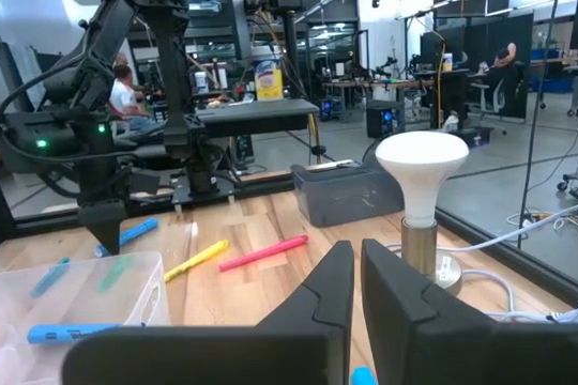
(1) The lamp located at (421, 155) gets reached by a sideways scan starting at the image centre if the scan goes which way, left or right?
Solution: Right
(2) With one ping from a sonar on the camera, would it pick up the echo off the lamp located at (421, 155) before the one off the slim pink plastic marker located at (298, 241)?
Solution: Yes
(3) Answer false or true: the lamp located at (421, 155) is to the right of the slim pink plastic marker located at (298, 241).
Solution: True
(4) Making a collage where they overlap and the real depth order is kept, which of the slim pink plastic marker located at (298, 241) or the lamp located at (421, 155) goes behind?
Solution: The slim pink plastic marker
